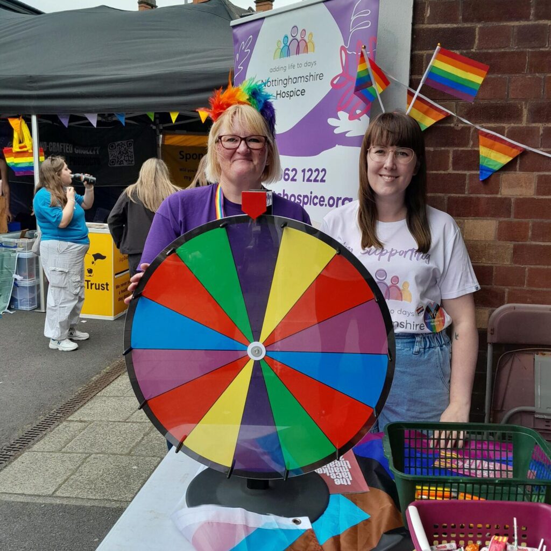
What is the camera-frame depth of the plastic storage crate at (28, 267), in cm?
657.4
